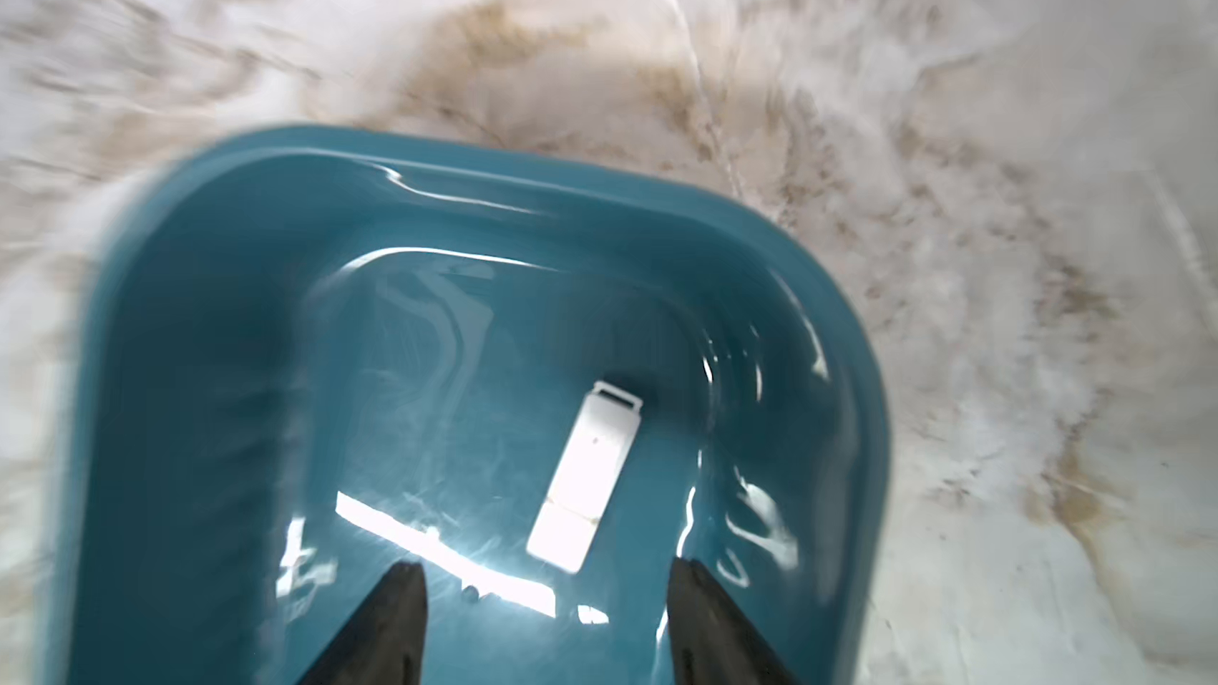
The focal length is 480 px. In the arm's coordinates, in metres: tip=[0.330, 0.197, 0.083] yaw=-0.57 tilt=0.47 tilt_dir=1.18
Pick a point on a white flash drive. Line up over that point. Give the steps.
White flash drive: pixel (609, 416)
Where the gripper would land: (567, 486)
Offset right in the image ≈ 0.012 m
Offset up in the image ≈ 0.021 m
Image right, in the arm's axes = (cos(yaw), sin(yaw)) = (cos(-0.57), sin(-0.57)) = (0.842, -0.540)
Image up, in the arm's axes = (-sin(yaw), cos(yaw)) = (0.540, 0.842)
Move = offset right · image right + offset up · image up = 0.012 · (0.842, -0.540) + 0.021 · (0.540, 0.842) = (0.021, 0.011) m
Target = tip + move = (0.330, 0.197) + (0.021, 0.011) = (0.351, 0.208) m
Distance to move = √(0.021² + 0.011²) = 0.024 m
Lined up before the move (within 0.02 m)? 0.024 ≥ 0.02, so no
